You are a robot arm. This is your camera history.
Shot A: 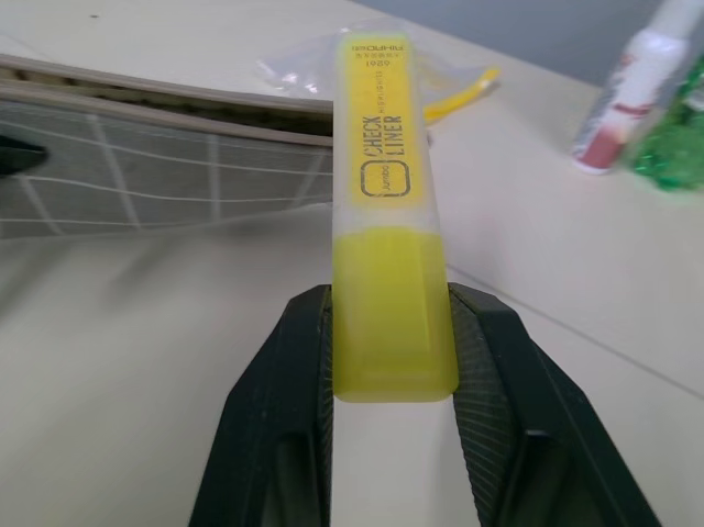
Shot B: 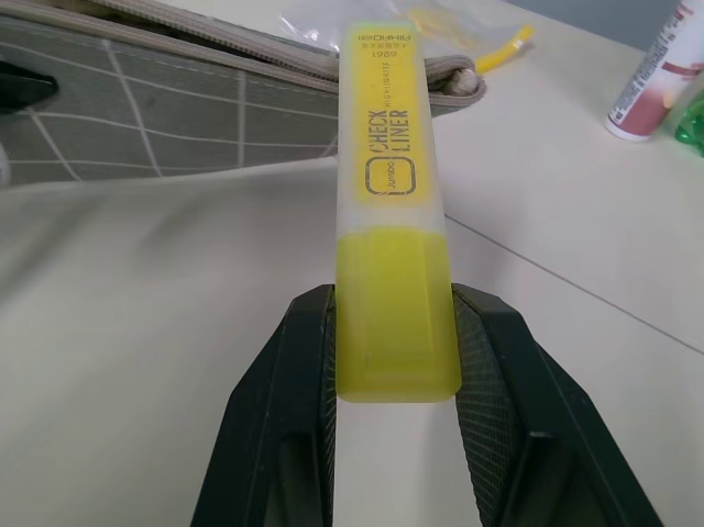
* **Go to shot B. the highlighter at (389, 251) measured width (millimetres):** 25
